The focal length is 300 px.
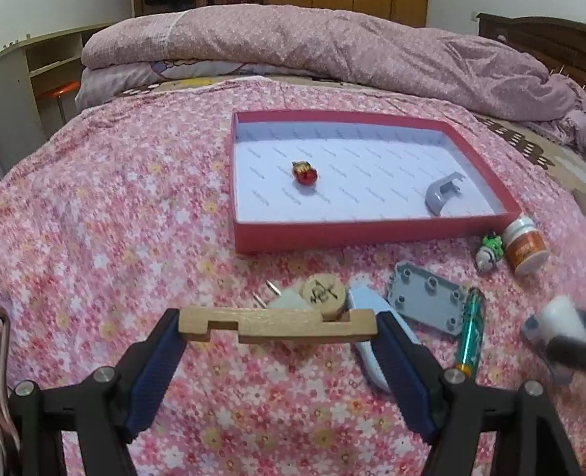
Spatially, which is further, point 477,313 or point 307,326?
point 477,313

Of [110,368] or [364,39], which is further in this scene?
[364,39]

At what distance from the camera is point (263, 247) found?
215 millimetres

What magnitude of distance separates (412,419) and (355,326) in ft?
0.144

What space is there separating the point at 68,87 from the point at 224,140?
1.470 m

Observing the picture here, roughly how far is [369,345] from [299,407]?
0.055m

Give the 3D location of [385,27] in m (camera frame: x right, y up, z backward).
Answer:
(0.283, 0.622, -0.702)

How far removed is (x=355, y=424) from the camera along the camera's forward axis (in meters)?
0.148

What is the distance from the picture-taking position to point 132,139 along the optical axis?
332 mm

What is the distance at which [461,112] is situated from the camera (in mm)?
535

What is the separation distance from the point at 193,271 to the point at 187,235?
35mm

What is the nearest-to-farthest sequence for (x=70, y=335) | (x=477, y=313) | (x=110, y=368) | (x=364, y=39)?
(x=110, y=368) < (x=70, y=335) < (x=477, y=313) < (x=364, y=39)

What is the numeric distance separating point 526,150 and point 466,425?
2.301ft

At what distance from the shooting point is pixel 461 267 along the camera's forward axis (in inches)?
9.04

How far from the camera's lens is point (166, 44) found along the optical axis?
0.611m

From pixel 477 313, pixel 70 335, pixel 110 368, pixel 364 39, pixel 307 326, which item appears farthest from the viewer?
pixel 364 39

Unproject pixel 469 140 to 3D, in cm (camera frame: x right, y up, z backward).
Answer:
(29.9, 16.2, -42.5)

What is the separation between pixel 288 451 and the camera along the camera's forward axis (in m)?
0.137

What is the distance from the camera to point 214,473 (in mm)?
124

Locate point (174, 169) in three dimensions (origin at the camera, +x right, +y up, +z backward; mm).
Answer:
(-117, 68, -277)

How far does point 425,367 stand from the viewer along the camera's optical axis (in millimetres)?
78

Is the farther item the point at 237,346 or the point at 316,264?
the point at 316,264

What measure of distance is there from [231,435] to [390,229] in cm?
17.7
